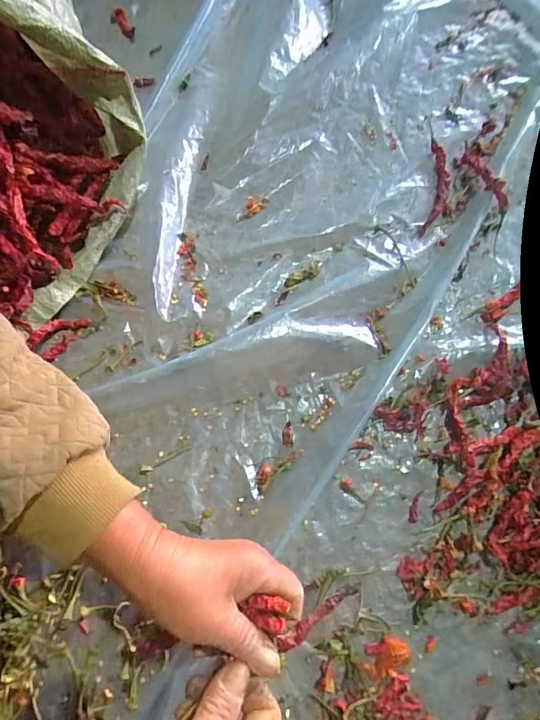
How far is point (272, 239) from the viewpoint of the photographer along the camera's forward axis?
1.621 feet

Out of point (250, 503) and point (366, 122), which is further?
point (366, 122)

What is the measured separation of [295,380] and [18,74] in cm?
41.8

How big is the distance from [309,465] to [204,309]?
0.197m

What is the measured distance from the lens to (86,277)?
1.505 ft

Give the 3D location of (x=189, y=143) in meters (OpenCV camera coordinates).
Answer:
(-0.097, -0.259, 0.515)

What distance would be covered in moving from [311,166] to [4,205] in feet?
1.112

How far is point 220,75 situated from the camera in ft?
1.850

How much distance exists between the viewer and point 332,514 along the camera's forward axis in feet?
1.357

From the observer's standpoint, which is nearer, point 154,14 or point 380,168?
point 380,168

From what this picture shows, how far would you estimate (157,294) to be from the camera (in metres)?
0.449

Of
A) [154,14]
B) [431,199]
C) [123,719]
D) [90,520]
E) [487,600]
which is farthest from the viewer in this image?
[154,14]

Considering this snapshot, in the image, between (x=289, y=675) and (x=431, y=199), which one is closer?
(x=289, y=675)

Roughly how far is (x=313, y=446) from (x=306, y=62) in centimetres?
49.4

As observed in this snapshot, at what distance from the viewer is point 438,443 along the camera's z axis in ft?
1.429

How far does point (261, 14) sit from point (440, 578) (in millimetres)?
721

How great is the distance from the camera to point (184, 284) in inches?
18.66

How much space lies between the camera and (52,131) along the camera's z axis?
459 millimetres

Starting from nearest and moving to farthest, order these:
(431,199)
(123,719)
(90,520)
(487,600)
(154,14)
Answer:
(90,520)
(123,719)
(487,600)
(431,199)
(154,14)

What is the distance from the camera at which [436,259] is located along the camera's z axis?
49.4 cm

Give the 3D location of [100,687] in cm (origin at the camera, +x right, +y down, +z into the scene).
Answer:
(-14.2, 27.4, 36.0)

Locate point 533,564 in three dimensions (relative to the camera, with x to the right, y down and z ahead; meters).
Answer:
(0.243, 0.189, 0.397)

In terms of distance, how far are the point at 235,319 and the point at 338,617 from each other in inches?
11.86
